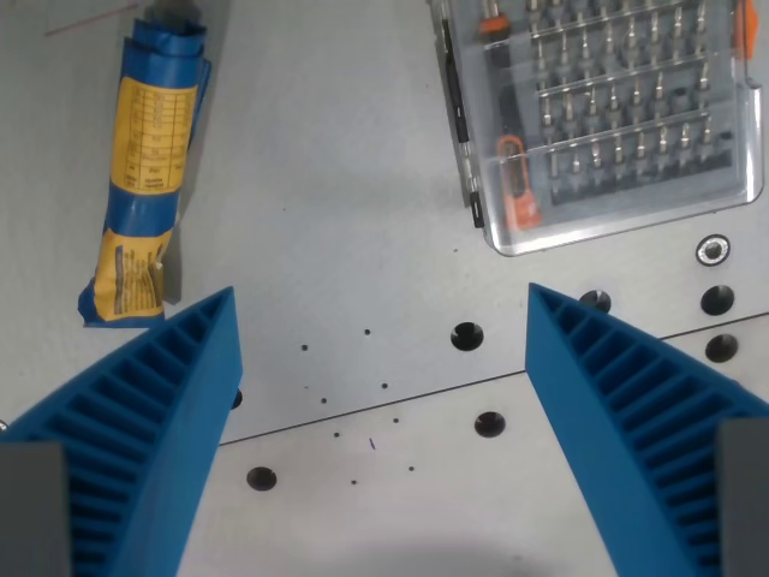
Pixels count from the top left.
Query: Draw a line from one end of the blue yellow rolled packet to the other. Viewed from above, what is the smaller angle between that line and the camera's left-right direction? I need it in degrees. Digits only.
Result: 74
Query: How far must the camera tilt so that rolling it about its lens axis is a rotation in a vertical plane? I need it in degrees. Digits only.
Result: 65
